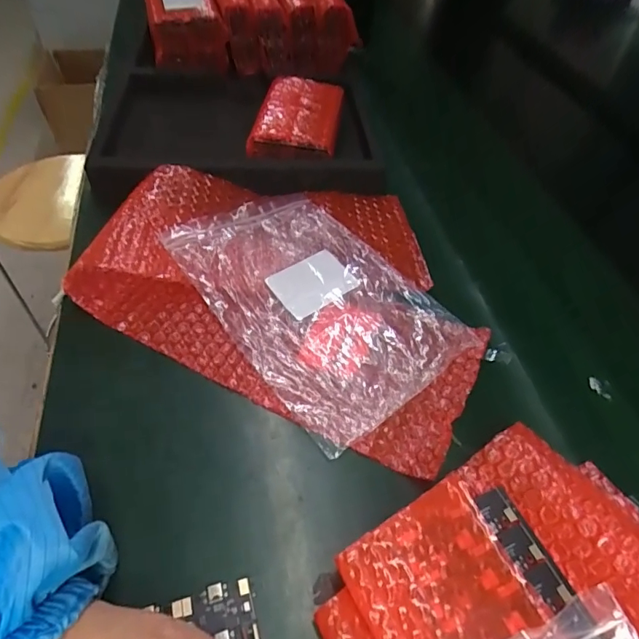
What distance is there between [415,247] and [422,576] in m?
0.294

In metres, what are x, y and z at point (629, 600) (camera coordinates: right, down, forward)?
(0.163, 0.147, 0.243)

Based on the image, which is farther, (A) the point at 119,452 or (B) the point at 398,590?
(A) the point at 119,452

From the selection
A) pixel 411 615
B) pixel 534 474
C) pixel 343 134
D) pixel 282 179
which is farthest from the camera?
pixel 343 134

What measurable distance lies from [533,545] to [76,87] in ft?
5.718

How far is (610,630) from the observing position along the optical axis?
8.40 inches

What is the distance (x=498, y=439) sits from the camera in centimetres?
30.0

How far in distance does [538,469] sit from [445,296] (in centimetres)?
18.2

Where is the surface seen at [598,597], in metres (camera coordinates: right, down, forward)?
(0.131, 0.130, 0.217)

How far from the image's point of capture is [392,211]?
18.86 inches

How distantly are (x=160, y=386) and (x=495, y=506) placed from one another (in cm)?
23.9

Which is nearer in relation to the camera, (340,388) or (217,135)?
(340,388)

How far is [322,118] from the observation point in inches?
20.24

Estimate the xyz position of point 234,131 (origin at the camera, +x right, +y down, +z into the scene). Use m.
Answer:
(-0.127, -0.283, 0.690)

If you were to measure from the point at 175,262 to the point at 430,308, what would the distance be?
217mm

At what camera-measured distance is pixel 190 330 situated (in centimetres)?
36.4

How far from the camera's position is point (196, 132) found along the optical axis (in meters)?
0.694

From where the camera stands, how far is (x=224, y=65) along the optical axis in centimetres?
62.4

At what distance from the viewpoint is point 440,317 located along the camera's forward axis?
378 mm

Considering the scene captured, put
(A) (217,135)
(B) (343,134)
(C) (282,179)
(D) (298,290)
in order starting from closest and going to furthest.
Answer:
(D) (298,290) < (C) (282,179) < (B) (343,134) < (A) (217,135)

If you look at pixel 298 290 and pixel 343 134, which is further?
pixel 343 134

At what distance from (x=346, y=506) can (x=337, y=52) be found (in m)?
0.583

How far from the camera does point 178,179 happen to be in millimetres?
438
